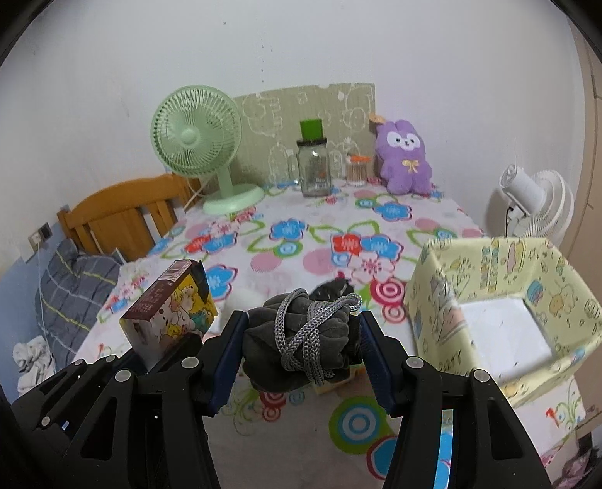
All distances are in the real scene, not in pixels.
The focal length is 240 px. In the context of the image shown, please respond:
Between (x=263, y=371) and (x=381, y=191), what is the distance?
547mm

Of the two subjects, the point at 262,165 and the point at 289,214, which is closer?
the point at 289,214

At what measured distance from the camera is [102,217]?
76.6 centimetres

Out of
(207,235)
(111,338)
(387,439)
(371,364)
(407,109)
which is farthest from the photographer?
(407,109)

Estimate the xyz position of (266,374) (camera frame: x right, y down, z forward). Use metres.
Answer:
(-0.016, 0.058, 0.095)

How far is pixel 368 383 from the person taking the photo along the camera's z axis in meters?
0.189

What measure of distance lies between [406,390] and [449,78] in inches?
30.71

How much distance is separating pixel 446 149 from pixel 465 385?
741mm

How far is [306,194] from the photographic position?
0.573 m

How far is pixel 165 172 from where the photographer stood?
2.251 feet

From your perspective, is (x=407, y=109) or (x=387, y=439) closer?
(x=387, y=439)

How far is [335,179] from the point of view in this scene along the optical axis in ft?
2.222

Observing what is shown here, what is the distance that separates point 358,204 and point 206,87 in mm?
411

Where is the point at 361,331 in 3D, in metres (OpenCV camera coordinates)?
(0.028, 0.039, 0.101)

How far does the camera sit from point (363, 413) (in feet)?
0.541

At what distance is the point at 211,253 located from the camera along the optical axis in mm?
419

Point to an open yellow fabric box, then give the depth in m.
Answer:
[439, 300], 0.155 m

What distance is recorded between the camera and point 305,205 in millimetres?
540
